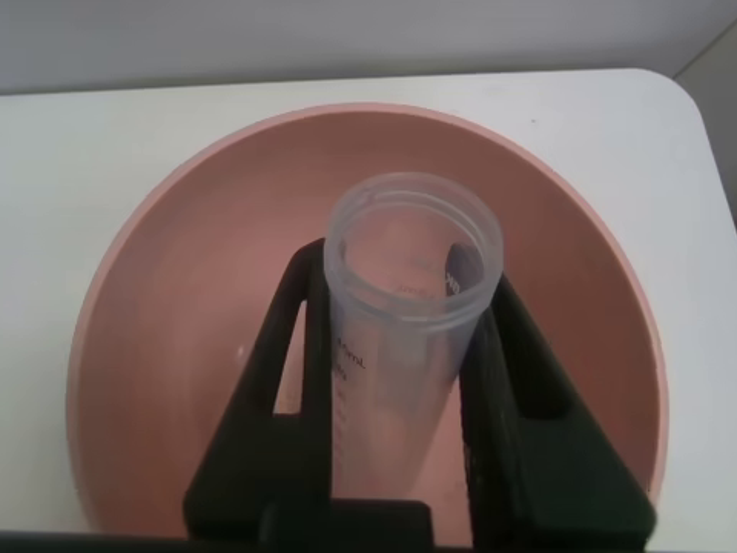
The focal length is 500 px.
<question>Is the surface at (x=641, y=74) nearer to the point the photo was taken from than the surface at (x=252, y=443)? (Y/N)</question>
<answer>N.</answer>
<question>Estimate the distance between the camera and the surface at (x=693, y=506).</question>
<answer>Approximately 0.195 m.</answer>
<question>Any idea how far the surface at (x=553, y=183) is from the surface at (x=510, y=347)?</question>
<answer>Approximately 0.069 m.</answer>
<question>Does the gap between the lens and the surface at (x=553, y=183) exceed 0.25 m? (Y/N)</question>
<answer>N.</answer>
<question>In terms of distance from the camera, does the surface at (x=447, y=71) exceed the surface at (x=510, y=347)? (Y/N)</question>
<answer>Y.</answer>
